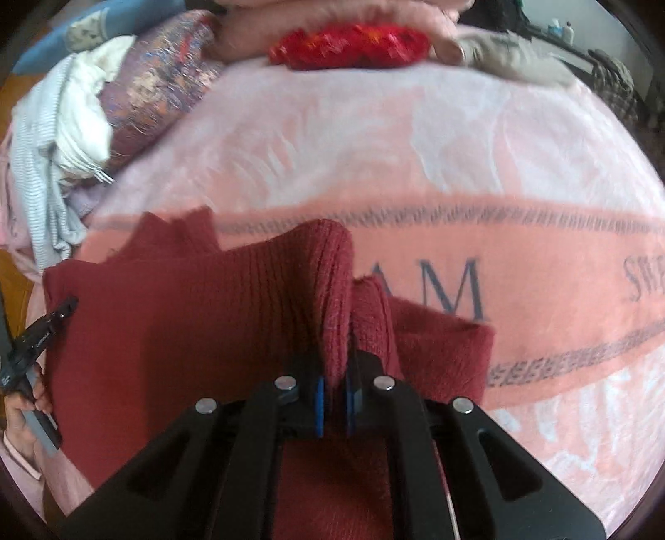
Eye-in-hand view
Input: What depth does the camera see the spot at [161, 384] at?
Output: 0.129 meters
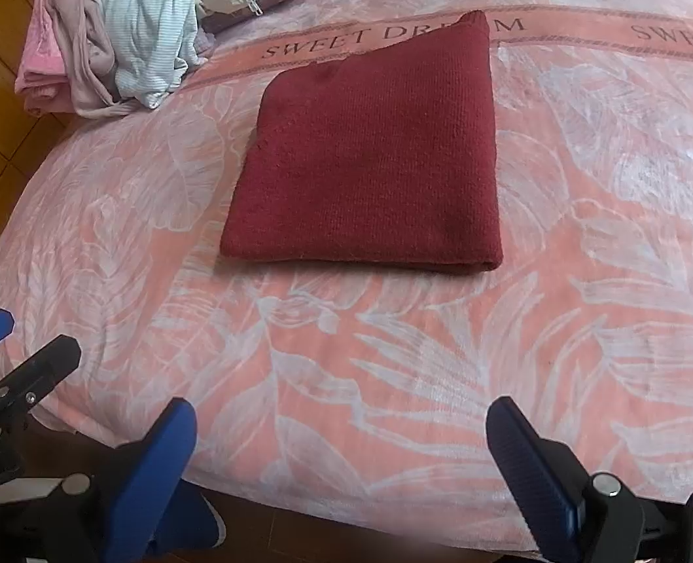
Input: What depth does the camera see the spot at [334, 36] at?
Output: 0.556 meters
